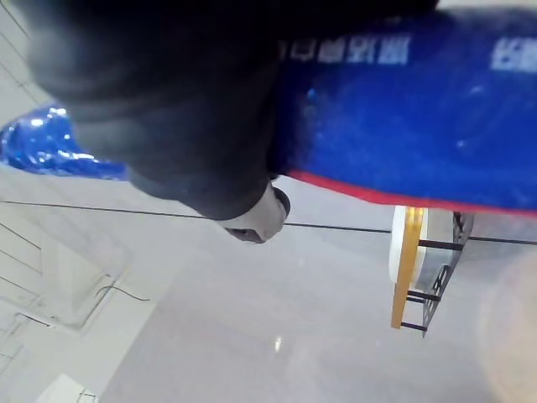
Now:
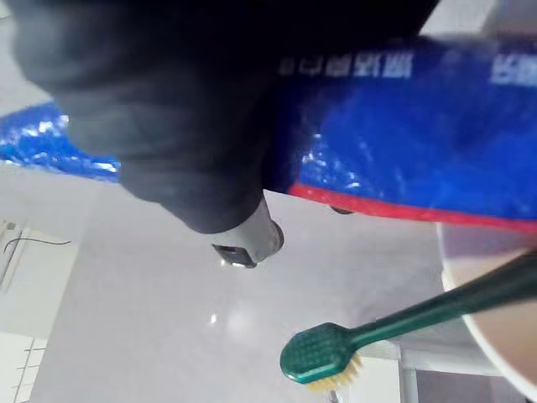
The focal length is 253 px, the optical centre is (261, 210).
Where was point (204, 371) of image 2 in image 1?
out of view
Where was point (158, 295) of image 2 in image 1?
[214, 384]
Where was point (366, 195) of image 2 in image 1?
moved
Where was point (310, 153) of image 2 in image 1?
moved
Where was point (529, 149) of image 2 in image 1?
moved
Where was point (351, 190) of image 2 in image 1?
moved
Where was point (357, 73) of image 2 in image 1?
moved
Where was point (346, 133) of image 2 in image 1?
moved
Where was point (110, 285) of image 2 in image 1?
[171, 356]
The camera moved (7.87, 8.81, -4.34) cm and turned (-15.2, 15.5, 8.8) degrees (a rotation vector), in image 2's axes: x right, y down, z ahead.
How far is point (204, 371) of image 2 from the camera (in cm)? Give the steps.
Match in image 1: out of view, so can't triangulate
Estimated depth ≈ 108.3 cm
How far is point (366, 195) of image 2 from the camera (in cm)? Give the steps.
Match in image 1: it moved, so can't triangulate
Estimated depth ≈ 8.0 cm
